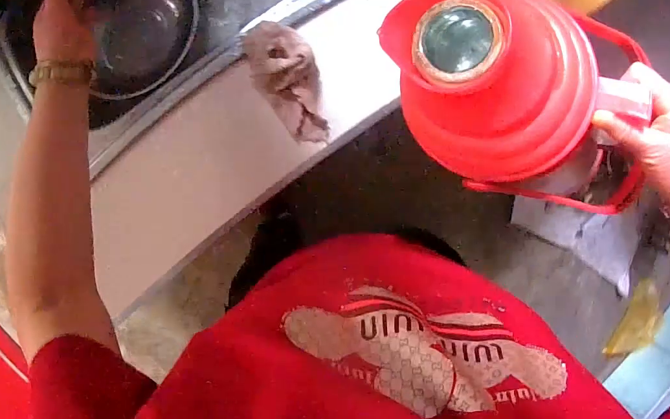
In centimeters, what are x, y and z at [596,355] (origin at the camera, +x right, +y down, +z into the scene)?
(142.1, 78.0, 171.9)

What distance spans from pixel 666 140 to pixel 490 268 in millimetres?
1369

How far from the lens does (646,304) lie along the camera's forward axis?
5.303ft

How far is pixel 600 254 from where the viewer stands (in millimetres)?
1595

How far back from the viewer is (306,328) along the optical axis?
0.230 metres

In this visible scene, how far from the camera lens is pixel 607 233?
1.585 metres

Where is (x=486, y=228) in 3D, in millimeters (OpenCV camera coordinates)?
(568, 66, 1416)

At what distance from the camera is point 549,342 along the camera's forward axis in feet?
0.769

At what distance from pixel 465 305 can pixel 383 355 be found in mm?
81

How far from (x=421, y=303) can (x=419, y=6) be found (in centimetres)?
19.8

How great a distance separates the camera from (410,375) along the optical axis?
20.5 cm

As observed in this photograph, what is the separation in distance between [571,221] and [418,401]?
1607mm

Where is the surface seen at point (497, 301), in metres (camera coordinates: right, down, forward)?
(0.122, 0.068, 0.275)

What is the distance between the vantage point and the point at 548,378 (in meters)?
0.204

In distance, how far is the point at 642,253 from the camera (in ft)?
5.253

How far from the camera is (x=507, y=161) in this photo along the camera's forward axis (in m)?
0.235
